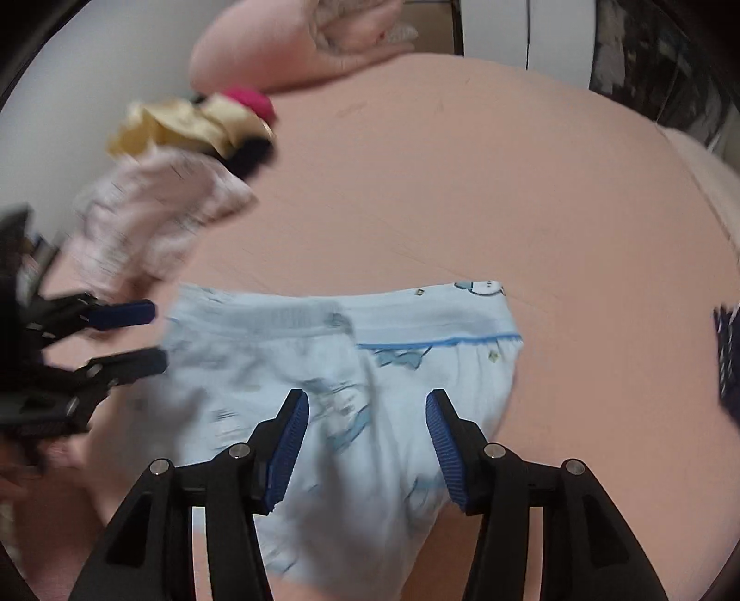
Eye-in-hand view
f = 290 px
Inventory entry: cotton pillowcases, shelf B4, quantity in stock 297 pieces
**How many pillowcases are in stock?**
There are 297 pieces in stock.

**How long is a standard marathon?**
A standard marathon is about 42.2 kilometres long.

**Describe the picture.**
A wide-angle view shows black grippers with blue pads over a light blue printed garment on a pink-covered surface, with more crumpled fabric items at the upper left.

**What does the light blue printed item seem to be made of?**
It seems to be made of soft fabric.

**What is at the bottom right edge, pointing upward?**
It is a black gripper finger with a blue ribbed pad.

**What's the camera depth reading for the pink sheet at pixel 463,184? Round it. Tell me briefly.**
Estimated at 8 inches.

